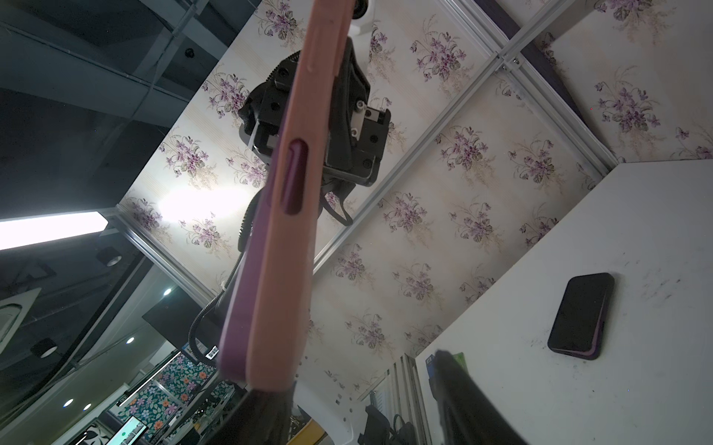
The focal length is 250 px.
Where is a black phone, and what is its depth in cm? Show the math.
Pixel: (583, 315)
Opposite edges: (571, 356), (590, 274)
Apparent size = √((590 - 571)² + (356 - 274)²) = 84 px
True size ≈ 15.0 cm
Depth = focal length × true size / apparent size = 250 × 15.0 / 84 = 44.6 cm
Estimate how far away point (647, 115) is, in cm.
51.1
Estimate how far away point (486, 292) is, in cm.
66.8
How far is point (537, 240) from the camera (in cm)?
71.0
